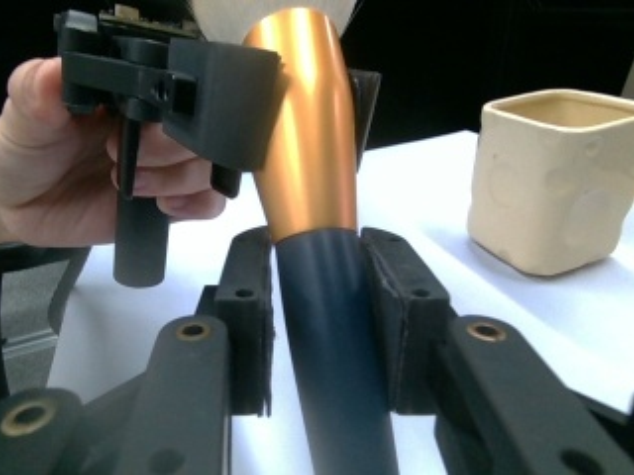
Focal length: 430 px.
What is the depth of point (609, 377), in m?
0.225
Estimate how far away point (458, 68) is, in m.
0.906
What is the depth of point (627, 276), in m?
0.294
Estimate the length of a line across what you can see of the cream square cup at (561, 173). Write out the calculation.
Real size ≈ 13.6 cm
Opposite edges: (545, 274), (576, 90)
Size in pixels = √((576 - 545)² + (274 - 90)²) = 187 px
